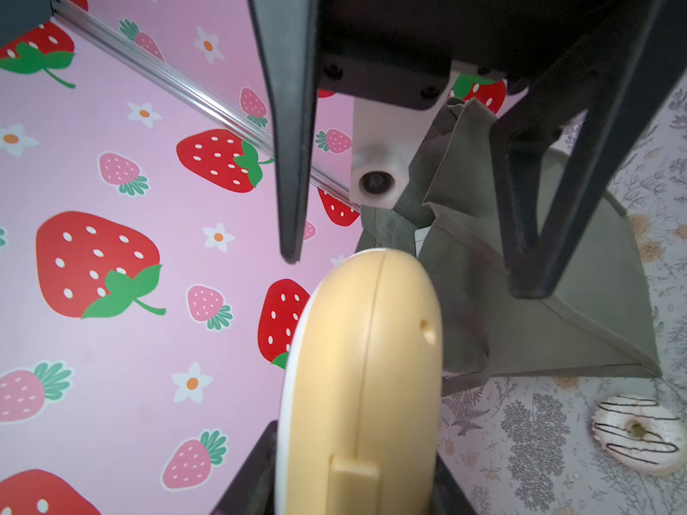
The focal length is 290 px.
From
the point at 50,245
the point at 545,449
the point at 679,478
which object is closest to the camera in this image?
the point at 679,478

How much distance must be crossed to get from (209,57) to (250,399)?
653mm

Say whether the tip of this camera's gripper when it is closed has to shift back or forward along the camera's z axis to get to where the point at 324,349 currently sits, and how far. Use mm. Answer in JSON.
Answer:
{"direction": "back", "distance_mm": 25}

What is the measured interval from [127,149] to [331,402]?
2.305 ft

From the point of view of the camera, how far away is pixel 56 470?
370 mm

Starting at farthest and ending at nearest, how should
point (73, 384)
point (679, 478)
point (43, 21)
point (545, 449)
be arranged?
point (43, 21) > point (73, 384) > point (545, 449) > point (679, 478)

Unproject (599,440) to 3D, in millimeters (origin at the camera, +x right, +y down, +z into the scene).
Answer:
(281, 187, 304)

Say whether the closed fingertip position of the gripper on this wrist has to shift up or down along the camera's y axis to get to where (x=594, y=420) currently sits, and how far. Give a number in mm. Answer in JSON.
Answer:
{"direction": "down", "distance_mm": 121}

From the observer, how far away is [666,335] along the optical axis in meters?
0.306

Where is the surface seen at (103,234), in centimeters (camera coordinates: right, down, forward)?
(-41.2, -3.7, 50.4)

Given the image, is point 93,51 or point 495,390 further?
point 93,51

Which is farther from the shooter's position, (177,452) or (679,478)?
(177,452)

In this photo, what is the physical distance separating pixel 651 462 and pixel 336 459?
404 mm

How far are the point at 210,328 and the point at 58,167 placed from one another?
0.365 meters

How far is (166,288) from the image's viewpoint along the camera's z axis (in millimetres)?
522

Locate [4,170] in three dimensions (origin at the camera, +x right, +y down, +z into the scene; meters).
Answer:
(-0.539, -0.130, 0.472)

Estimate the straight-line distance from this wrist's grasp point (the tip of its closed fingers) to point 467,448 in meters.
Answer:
0.463

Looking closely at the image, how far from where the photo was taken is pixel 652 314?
314 mm

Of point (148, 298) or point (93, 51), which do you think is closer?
point (148, 298)

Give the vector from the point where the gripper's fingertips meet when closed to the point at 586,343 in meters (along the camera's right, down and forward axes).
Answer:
(0.240, 0.026, 0.186)

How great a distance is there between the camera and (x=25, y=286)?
42.9 cm

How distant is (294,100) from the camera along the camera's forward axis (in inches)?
2.78

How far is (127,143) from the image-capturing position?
0.582 m

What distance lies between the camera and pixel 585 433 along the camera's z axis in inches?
12.97

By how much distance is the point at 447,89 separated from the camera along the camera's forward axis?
105 millimetres

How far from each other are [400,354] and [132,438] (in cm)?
52.7

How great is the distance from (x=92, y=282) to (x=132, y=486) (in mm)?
294
